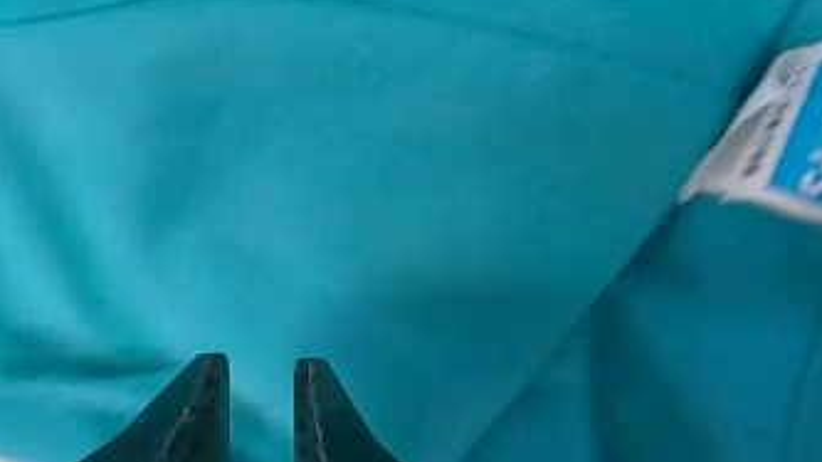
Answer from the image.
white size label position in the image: (805, 127)
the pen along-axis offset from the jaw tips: not in view
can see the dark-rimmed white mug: no
